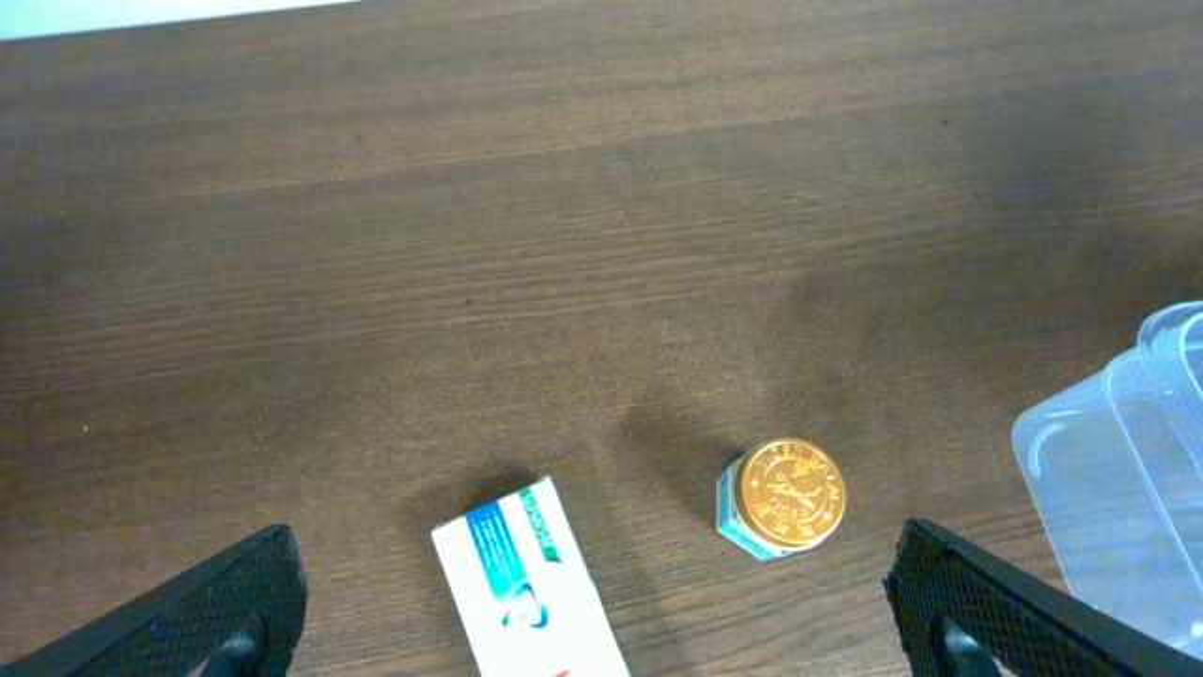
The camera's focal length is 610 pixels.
Would the jar lid get closer to the centre if the camera's view shifted left?

No.

Would lifting the jar lid straight up in the picture leave it on the right side of the image?

Yes.

